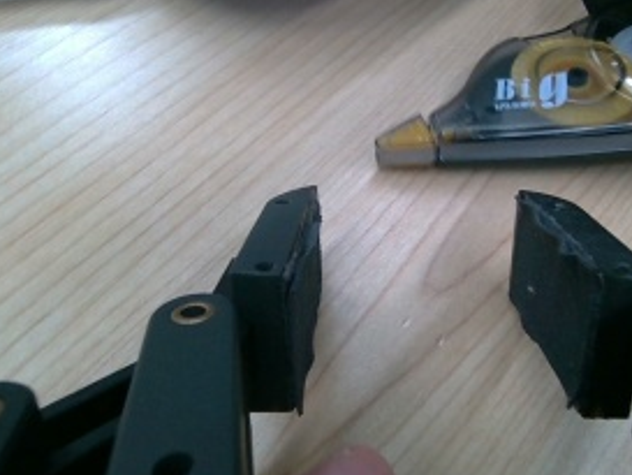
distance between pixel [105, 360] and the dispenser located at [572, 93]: 11.8cm
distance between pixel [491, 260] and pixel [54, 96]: 12.2cm
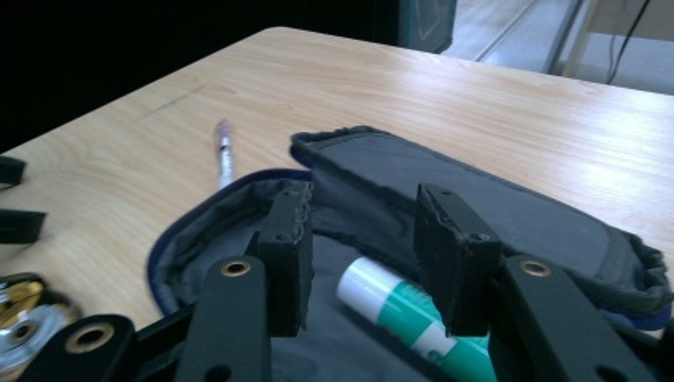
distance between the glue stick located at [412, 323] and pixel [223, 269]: 11.4cm
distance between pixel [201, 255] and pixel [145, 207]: 9.8cm
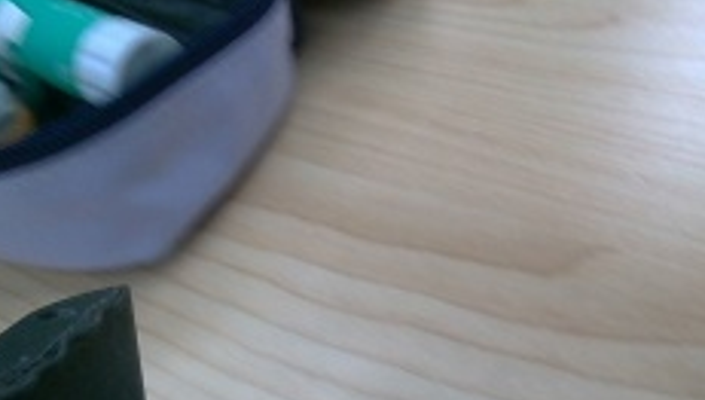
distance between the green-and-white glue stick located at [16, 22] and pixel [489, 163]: 13.4cm
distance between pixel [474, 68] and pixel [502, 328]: 9.3cm
